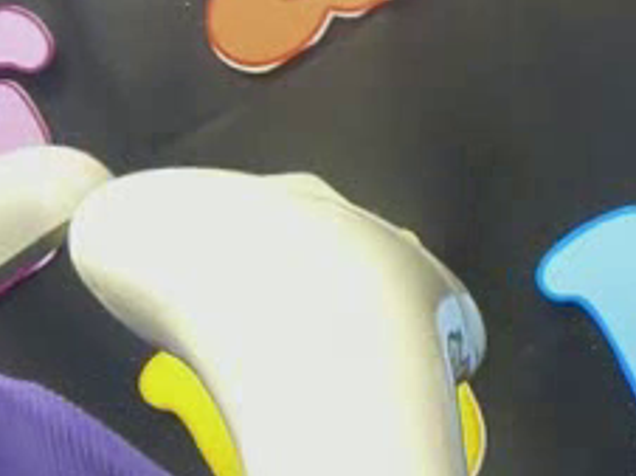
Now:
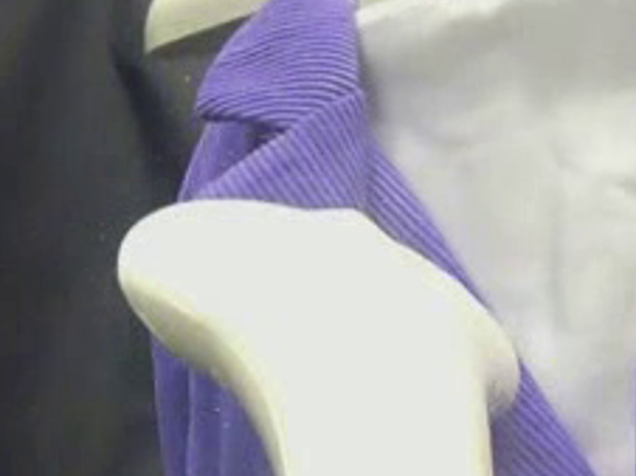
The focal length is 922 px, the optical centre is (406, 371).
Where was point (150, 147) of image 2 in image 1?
out of view
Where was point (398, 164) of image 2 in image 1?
out of view
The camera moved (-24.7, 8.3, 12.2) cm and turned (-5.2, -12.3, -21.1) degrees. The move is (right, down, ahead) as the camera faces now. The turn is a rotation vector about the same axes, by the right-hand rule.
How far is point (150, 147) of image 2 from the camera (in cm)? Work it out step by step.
In image 1: out of view, so can't triangulate
Estimated depth ≈ 111.1 cm
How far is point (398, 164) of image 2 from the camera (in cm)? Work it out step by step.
In image 1: out of view, so can't triangulate
Estimated depth ≈ 32.0 cm
